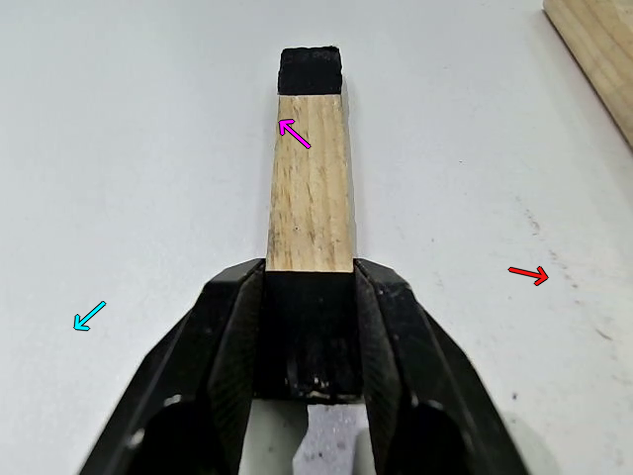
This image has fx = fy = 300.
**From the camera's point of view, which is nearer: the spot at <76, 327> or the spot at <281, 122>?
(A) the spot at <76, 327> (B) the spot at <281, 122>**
(A)

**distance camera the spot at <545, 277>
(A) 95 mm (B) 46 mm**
(A)

